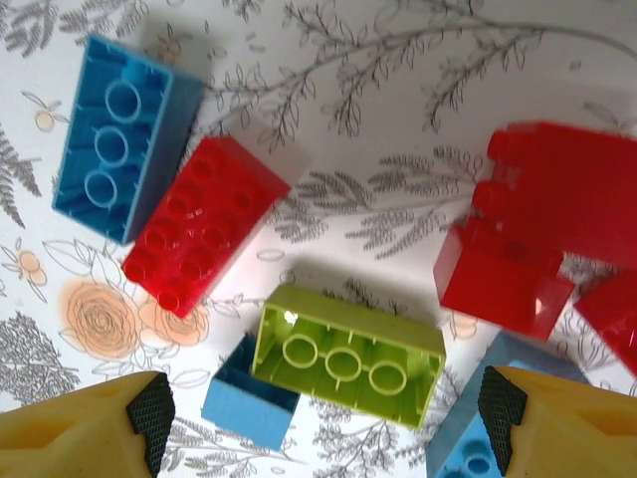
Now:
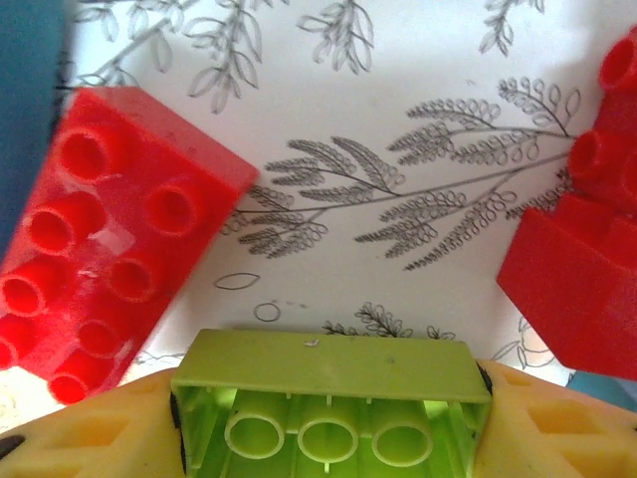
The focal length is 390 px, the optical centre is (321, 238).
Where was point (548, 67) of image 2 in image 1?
[461, 142]
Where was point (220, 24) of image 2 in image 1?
[278, 106]
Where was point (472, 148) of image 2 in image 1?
[417, 186]
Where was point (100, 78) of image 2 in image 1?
[210, 129]
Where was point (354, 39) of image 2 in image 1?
[350, 119]
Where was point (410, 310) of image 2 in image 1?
[378, 286]
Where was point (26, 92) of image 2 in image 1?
[173, 134]
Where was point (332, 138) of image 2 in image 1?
[335, 172]
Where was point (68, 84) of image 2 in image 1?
[193, 131]
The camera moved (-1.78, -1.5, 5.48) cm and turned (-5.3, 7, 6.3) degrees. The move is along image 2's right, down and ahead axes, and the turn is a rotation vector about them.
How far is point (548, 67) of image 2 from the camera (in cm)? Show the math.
Same point in image 1: (461, 142)
Lens distortion: small
Corrected for the turn = (461, 142) rotated by (5.3, -7, -6.3) degrees = (399, 94)
Parallax in x = 399 - 548 = -149 px
Pixels from centre = 399 - 321 = 78 px
Depth = (focal length * move right - pixels from centre * move ahead) / parallax = (390 * (-1.78) - 78 * 5.48) / (-149) = (-694.2 - 427.44) / (-149) = -1121.64 / (-149) = 7.5 cm
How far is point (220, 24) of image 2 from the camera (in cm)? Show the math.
Same point in image 1: (278, 106)
Lens distortion: small
Corrected for the turn = (278, 106) rotated by (5.3, -7, -6.3) degrees = (209, 69)
Parallax in y = 69 - 24 = 45 px
Pixels from centre = 69 - 238 = -169 px
Depth = (focal length * move down - pixels from centre * move ahead) / parallax = (390 * (-1.5) - (-169) * 5.48) / 45 = (-585 - (-926.12)) / 45 = 341.12 / 45 = 7.6 cm
